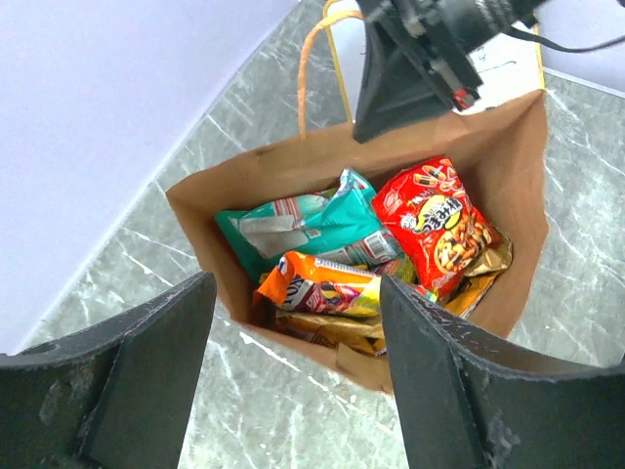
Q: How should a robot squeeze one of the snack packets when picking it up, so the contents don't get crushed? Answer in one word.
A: Gently
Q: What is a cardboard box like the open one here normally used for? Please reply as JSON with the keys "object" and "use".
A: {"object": "cardboard box", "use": "storing or carrying things"}
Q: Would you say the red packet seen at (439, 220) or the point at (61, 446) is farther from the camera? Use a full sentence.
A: Between the red packet seen at (439, 220) and the point at (61, 446), the object deeper in the scene is the red packet seen at (439, 220).
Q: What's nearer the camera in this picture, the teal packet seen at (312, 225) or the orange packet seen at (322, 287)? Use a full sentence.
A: Between the teal packet seen at (312, 225) and the orange packet seen at (322, 287), the one that comes first in depth is the orange packet.
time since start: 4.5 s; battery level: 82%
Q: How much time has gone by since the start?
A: 4.5 s
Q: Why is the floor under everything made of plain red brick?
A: It isn't; it's grey and marble-patterned.
